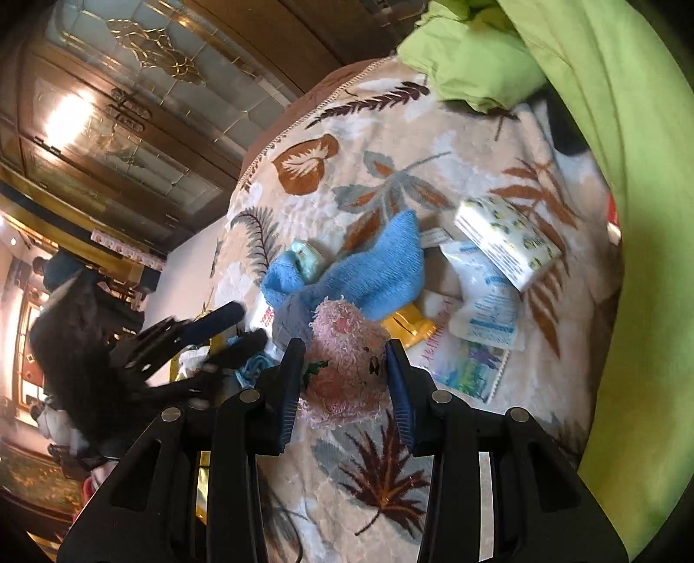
Straight-line distance, the surface at (x=369, y=222) to the surface at (x=290, y=91): 90.0 cm.
The camera sees the surface at (x=290, y=91) at a depth of 81.7 cm.
The range from the camera to the surface at (x=225, y=108) is 88.2 cm.
The scene depth at the surface at (x=442, y=470) is 4.8 cm.
In camera coordinates, the surface at (x=369, y=222) has a depth of 26.6 cm.
